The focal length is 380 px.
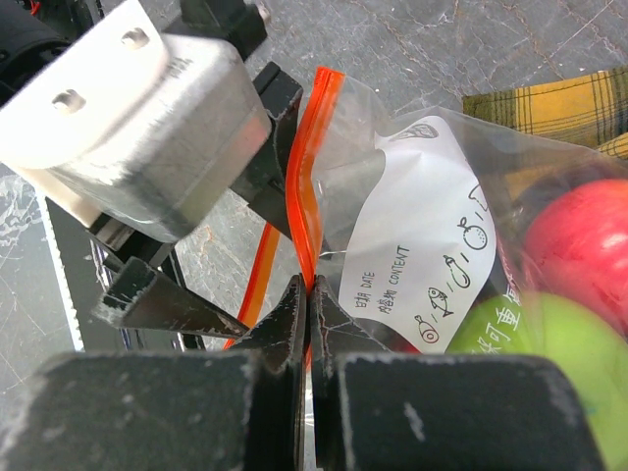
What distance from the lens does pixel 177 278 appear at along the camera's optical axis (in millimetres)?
349

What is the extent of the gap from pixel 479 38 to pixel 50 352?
48.8 cm

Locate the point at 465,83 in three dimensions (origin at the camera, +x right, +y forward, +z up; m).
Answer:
(0.108, 0.272, 0.109)

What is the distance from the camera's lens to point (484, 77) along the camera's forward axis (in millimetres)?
268

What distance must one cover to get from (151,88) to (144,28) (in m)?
0.02

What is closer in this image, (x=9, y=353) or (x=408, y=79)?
(x=408, y=79)

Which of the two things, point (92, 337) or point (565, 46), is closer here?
point (565, 46)

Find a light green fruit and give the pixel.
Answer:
(549, 354)

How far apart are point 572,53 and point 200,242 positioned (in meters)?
0.31

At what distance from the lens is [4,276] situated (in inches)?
16.55

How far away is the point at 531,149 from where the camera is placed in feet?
0.82

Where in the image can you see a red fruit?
(579,235)

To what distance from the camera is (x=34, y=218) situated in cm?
40.8

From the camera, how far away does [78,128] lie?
0.08 m

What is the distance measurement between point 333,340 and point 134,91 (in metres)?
0.07

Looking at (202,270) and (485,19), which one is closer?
(485,19)

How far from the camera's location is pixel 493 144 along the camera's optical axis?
257mm

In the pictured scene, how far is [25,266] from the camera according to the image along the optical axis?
41.0 cm

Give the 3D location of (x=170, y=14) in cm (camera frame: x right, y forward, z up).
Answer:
(-13.7, 36.1, 21.2)
